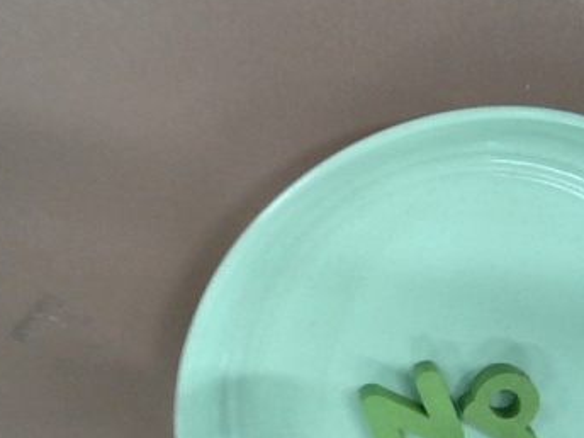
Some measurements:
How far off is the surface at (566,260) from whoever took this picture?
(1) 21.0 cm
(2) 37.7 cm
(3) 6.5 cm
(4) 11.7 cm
(1)
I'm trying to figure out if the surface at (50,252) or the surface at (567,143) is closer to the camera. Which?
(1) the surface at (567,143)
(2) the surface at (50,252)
(1)
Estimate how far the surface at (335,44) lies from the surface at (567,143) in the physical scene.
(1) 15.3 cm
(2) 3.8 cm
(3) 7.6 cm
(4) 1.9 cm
(3)
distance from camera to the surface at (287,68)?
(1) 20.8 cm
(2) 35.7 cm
(1)
